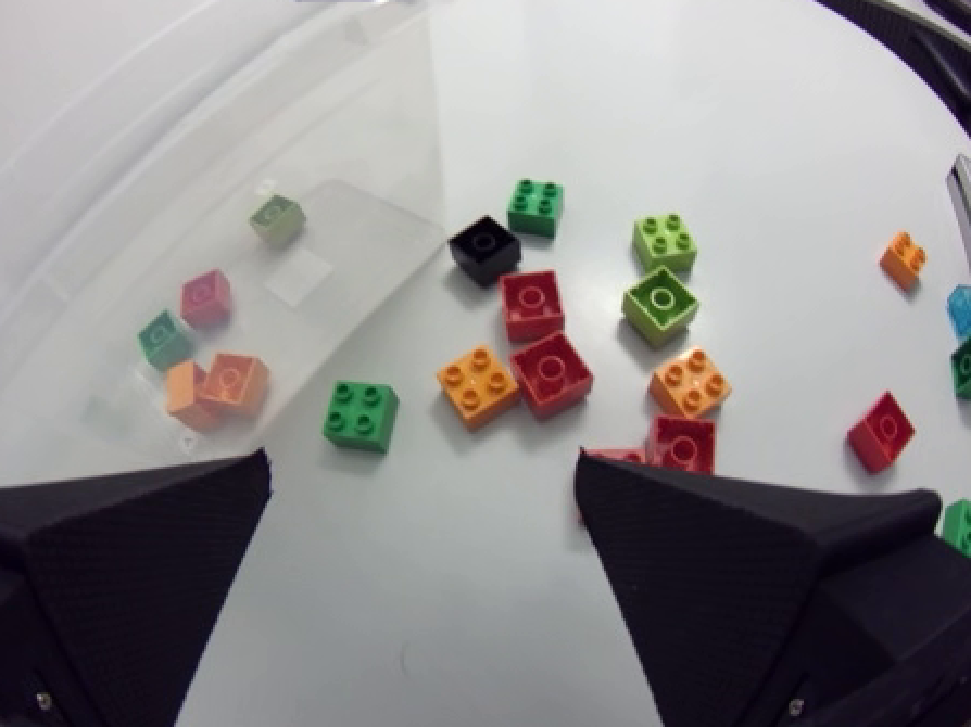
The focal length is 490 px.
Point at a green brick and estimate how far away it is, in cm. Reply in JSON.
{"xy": [359, 411], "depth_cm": 25.2}
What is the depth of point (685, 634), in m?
0.059
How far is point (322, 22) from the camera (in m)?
0.264
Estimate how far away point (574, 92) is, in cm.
38.9
